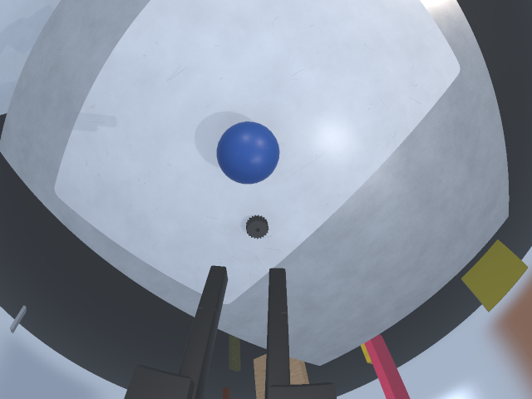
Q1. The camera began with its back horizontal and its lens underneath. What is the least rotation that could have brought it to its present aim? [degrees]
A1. 27 deg

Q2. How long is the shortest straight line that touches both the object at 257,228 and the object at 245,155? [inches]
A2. 2.7 inches

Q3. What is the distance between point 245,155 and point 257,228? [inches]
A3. 5.6 inches

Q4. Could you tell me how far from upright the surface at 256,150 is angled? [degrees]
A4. 68 deg

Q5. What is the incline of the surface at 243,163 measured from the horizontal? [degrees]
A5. 9 deg

